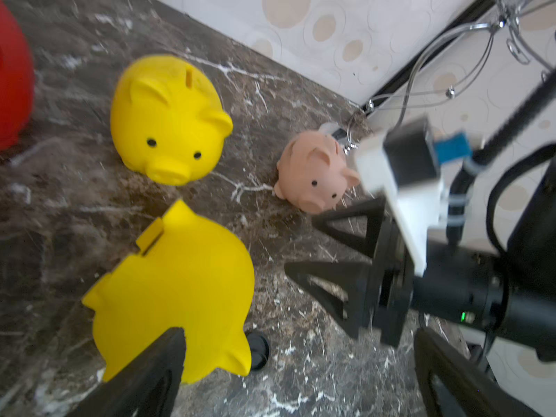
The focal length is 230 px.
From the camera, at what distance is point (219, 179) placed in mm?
319

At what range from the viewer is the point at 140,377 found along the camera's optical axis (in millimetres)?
72

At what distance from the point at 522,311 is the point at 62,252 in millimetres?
337

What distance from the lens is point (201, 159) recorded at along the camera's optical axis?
23.1cm

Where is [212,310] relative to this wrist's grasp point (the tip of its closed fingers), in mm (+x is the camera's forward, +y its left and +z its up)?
(62, 50, -12)

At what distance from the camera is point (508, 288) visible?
5.46 inches

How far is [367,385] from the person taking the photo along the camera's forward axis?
317mm

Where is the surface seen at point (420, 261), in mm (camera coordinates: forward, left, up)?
(152, -98, -34)

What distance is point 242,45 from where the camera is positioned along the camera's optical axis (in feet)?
1.593

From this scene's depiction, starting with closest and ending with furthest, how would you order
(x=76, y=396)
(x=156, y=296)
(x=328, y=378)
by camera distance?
1. (x=156, y=296)
2. (x=76, y=396)
3. (x=328, y=378)

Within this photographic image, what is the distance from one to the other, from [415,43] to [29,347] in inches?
35.21

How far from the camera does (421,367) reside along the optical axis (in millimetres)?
87

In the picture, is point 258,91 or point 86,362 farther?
point 258,91

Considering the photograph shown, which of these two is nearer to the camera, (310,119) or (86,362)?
(86,362)

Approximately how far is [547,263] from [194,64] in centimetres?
45.6

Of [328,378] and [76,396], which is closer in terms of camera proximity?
[76,396]

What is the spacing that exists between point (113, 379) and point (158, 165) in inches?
6.86

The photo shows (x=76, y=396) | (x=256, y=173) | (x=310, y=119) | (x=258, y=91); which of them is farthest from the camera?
(x=310, y=119)

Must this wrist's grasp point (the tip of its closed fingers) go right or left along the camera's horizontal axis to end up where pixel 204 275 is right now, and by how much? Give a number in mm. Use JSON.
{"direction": "left", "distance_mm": 55}

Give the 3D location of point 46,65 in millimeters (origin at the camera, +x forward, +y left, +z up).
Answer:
(258, 235, 136)

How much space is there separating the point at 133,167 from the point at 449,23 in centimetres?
83.0

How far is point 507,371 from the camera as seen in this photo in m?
0.500

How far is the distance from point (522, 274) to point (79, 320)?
0.317 meters

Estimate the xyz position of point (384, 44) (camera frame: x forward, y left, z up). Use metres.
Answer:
(0.612, -0.291, 0.419)

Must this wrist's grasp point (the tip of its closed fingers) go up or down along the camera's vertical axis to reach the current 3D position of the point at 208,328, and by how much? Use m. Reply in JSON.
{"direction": "down", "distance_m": 0.023}

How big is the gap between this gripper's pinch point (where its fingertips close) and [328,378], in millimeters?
251

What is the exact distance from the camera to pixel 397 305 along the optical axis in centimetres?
14.6
